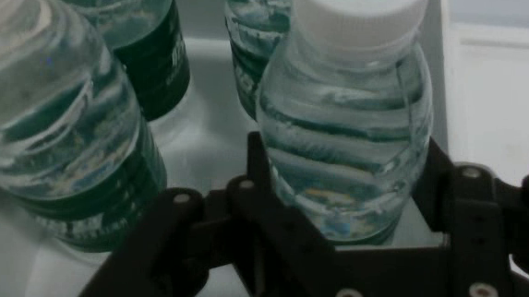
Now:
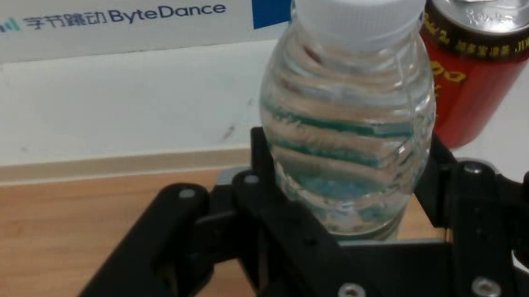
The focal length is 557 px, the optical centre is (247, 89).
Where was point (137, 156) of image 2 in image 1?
out of view
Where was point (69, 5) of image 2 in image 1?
out of view
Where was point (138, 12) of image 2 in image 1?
out of view
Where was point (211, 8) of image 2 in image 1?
out of view
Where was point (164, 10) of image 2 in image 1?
out of view
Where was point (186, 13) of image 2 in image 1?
out of view
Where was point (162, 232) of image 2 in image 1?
on the gripper
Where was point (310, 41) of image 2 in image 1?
moved
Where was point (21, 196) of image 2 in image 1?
out of view
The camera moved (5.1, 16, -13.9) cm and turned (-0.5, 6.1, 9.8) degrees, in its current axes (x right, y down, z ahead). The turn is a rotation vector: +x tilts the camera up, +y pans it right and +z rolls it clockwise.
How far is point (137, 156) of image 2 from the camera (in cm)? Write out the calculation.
Match in image 1: out of view, so can't triangulate
Depth ≈ 32.7 cm
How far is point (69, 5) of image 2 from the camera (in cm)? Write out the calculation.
Match in image 1: out of view, so can't triangulate
Depth ≈ 34.5 cm
